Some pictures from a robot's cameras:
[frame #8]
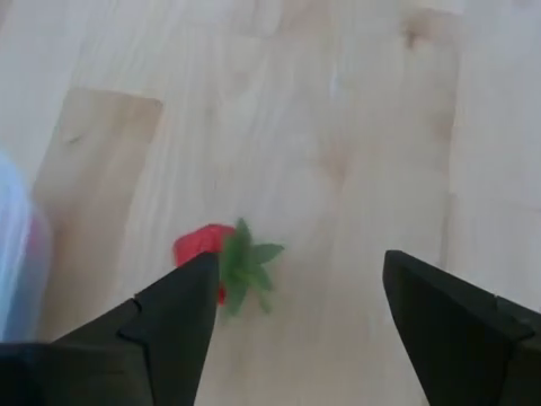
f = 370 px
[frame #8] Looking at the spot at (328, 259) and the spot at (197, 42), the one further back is the spot at (197, 42).
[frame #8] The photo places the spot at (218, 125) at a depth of 173 millimeters.
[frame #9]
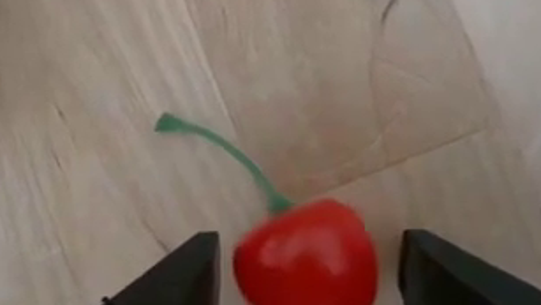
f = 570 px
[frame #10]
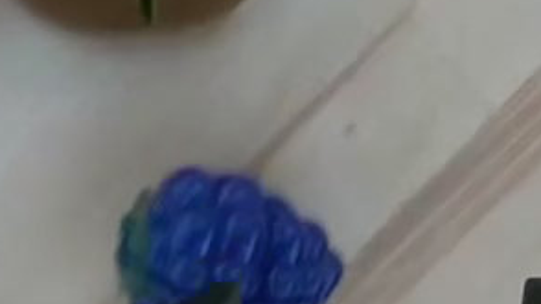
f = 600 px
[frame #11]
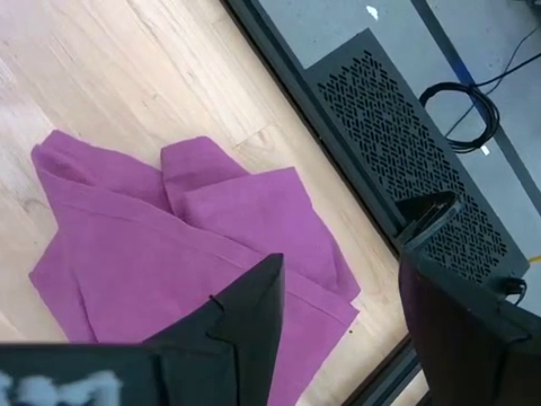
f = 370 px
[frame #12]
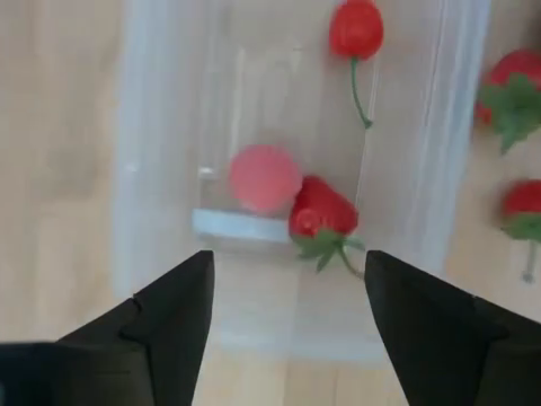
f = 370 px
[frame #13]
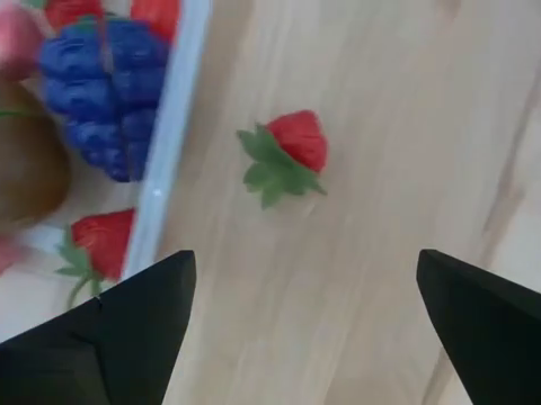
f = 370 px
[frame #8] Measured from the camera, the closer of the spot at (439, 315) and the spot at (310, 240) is the spot at (439, 315).
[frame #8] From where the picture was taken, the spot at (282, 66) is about 179 millimeters away.
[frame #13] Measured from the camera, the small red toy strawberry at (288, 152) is 146 millimeters away.
